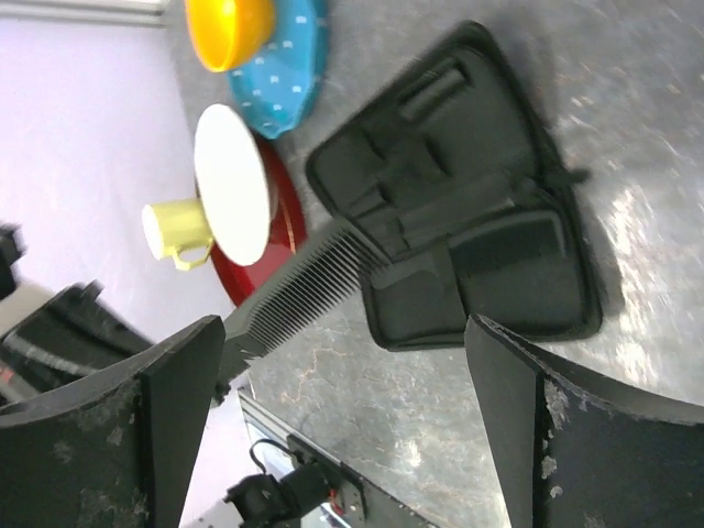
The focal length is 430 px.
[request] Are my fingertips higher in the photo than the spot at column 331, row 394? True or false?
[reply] True.
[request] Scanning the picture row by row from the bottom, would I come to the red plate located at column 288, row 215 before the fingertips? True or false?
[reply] False.
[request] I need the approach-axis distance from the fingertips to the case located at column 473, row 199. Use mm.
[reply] Roughly 157mm.
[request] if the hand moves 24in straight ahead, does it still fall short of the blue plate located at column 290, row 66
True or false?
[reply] false
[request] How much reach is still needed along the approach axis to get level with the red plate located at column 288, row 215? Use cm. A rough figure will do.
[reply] It's 29cm.
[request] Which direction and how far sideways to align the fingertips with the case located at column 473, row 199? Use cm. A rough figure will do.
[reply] It comes to 9cm right.
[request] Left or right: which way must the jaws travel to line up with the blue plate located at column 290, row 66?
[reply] Left for the blue plate located at column 290, row 66.
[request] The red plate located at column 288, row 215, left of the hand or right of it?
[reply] Left.
